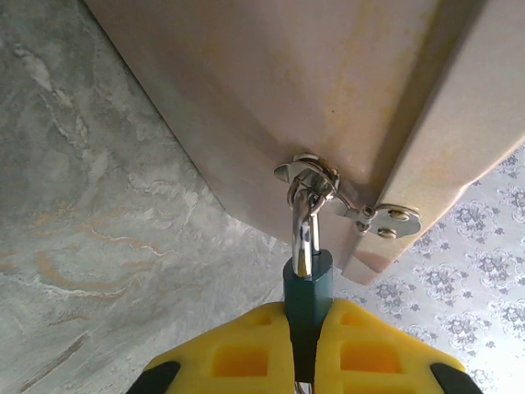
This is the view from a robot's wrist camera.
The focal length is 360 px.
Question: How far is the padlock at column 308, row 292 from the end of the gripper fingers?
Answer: It measures 2.3 centimetres.

